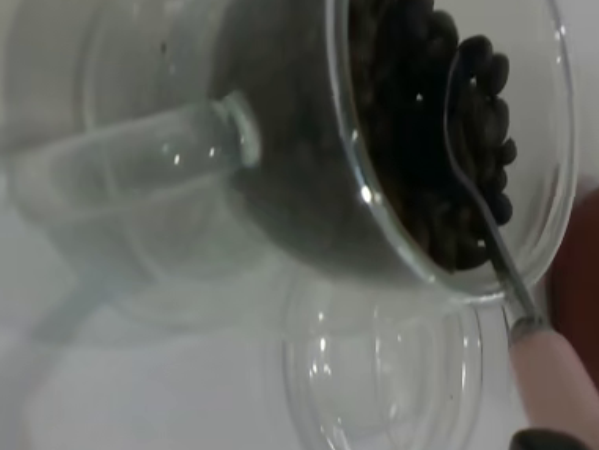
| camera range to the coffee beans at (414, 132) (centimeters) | 19 |
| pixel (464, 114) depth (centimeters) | 20 |
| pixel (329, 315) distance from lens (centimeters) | 28 |
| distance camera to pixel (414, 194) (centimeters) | 19 |
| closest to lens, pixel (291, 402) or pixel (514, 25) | pixel (514, 25) |
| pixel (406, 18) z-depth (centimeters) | 19 |
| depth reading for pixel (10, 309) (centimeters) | 20 |
